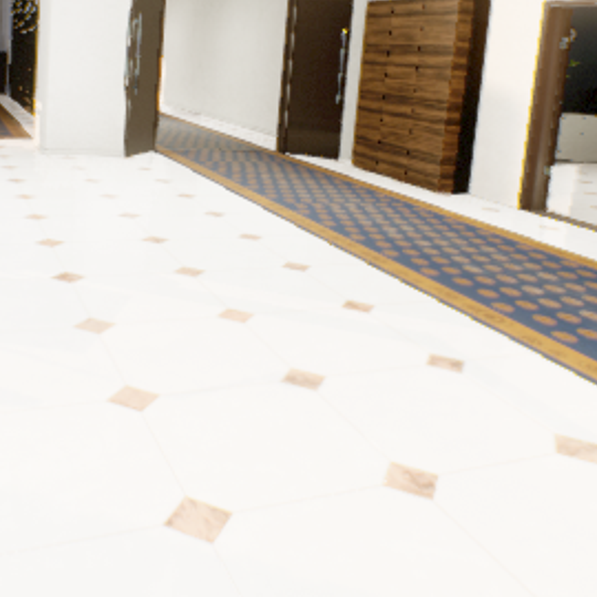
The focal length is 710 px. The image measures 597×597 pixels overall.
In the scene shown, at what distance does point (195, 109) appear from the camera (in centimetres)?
1583

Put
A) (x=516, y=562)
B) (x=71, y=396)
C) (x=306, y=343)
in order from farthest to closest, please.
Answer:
(x=306, y=343), (x=71, y=396), (x=516, y=562)

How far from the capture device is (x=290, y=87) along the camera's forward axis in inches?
387

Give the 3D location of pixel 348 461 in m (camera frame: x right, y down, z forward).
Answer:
(0.15, 0.52, 2.65)

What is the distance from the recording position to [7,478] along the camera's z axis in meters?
2.28

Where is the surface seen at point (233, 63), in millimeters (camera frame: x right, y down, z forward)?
(-1343, -4845, 13754)

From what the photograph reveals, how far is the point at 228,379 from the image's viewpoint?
3112 mm

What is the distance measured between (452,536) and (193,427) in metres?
0.93

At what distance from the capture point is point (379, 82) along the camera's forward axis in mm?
8777

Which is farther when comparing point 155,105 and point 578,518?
point 155,105

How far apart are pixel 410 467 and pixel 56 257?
2.71 m

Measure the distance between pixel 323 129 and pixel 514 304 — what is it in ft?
19.5

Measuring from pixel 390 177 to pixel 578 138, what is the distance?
4872 millimetres

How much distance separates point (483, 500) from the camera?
254 centimetres

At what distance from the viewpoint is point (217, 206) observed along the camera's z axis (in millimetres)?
6305

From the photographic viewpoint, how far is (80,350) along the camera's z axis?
10.5 feet

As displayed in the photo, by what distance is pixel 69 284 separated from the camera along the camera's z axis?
398cm

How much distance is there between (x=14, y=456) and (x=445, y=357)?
6.74 ft

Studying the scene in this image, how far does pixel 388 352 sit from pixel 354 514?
131cm

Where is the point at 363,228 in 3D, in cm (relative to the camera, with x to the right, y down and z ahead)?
(51, -63, 600)

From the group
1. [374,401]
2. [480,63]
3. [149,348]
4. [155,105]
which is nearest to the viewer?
[374,401]

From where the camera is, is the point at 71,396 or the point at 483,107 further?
the point at 483,107

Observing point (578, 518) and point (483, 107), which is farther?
point (483, 107)
